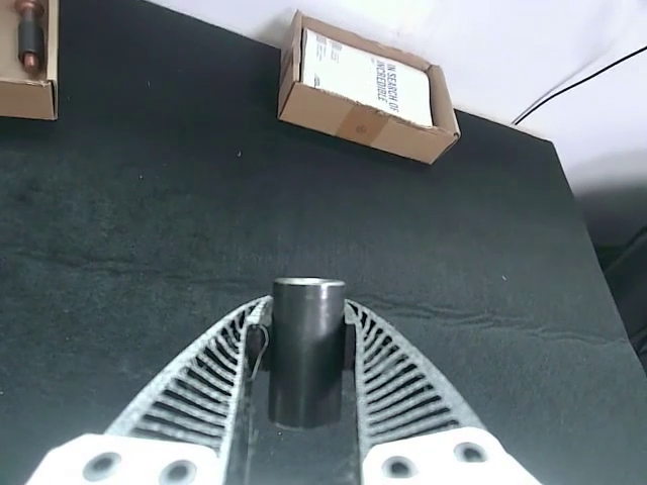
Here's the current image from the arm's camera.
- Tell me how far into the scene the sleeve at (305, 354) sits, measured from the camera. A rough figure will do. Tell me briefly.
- Around 119 millimetres.
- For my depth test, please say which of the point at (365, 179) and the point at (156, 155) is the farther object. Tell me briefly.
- My answer is the point at (365, 179).
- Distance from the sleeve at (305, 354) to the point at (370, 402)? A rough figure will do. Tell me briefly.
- About 30 millimetres, straight-line.
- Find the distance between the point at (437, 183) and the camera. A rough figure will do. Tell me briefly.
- Around 526 millimetres.
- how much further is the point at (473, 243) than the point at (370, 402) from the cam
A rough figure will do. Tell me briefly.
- Just about 406 millimetres.
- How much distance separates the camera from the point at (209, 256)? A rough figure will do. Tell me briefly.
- 363 millimetres.
